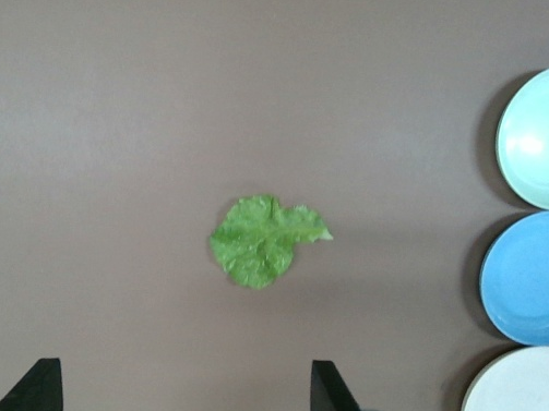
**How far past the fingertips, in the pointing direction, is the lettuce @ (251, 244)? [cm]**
42.8 cm

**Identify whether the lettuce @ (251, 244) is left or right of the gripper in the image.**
Right

